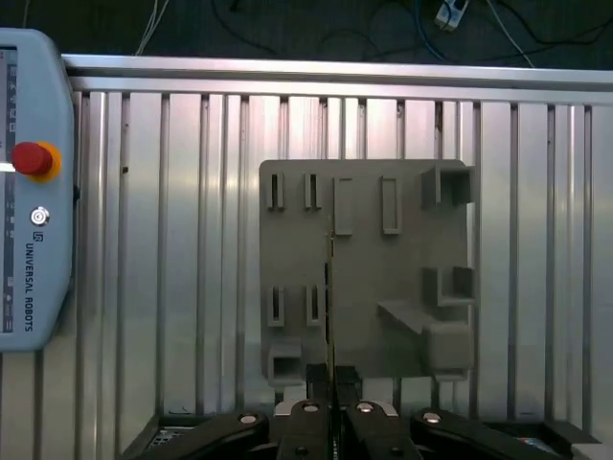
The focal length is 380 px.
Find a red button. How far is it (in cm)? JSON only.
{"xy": [29, 158], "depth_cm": 32.1}
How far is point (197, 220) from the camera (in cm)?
37.8
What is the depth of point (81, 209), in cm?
37.4
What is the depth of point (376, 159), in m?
0.378
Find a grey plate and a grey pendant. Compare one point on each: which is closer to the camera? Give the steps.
Grey plate: at (403, 259), depth ≈ 37.6 cm
Grey pendant: at (33, 191), depth ≈ 34.0 cm
Compare the depths: 34.0 < 37.6
Answer: grey pendant
